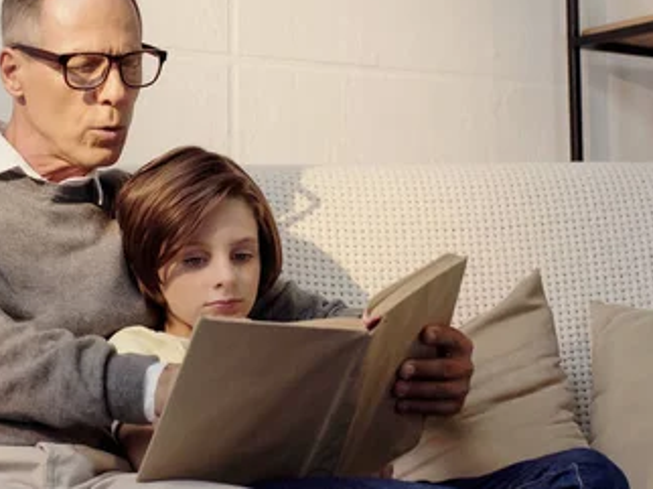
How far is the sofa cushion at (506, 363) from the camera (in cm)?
190.4
